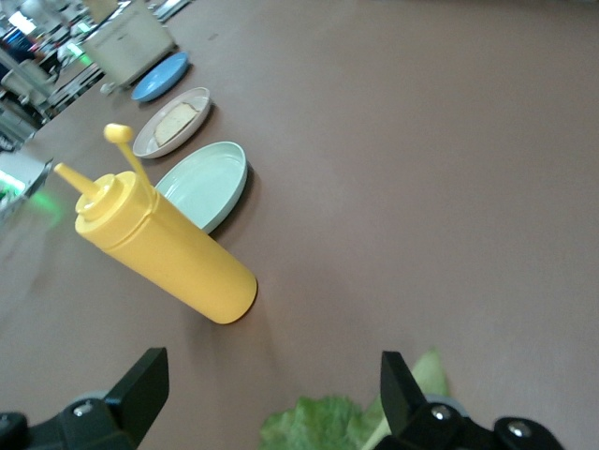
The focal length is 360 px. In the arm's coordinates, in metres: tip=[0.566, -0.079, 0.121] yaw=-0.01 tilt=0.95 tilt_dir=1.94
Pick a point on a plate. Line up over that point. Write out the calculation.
Plate: at (204, 185)
Where the gripper would land: (365, 417)
Offset right in the picture: about -0.207 m
Offset up in the picture: about 0.348 m
Picture right, in the arm's axes = (cos(yaw), sin(yaw)) = (cos(-0.01), sin(-0.01)) = (1.000, -0.010)
Picture up, in the arm's axes = (-sin(yaw), cos(yaw)) = (0.010, 1.000)
Move = offset right * picture right + offset up * picture up = -0.207 * (1.000, -0.010) + 0.348 * (0.010, 1.000) = (-0.204, 0.350) m
Target = tip + move = (0.566, -0.079) + (-0.204, 0.350) = (0.362, 0.271) m
Distance to move = sqrt((-0.204)^2 + 0.350^2) = 0.405 m
Lined up before the move (within 0.02 m)? 0.405 >= 0.02, so no
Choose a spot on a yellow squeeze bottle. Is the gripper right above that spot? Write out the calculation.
Yellow squeeze bottle: at (125, 217)
Where the gripper would land: (365, 417)
Offset right in the picture: about -0.102 m
Offset up in the picture: about 0.105 m
Picture right, in the arm's axes = (cos(yaw), sin(yaw)) = (cos(-0.01), sin(-0.01)) = (1.000, -0.010)
Picture up, in the arm's axes = (-sin(yaw), cos(yaw)) = (0.010, 1.000)
Move = offset right * picture right + offset up * picture up = -0.102 * (1.000, -0.010) + 0.105 * (0.010, 1.000) = (-0.101, 0.106) m
Target = tip + move = (0.566, -0.079) + (-0.101, 0.106) = (0.465, 0.027) m
Distance to move = sqrt((-0.101)^2 + 0.106^2) = 0.146 m
Lined up (within 0.02 m)? 0.146 >= 0.02, so no
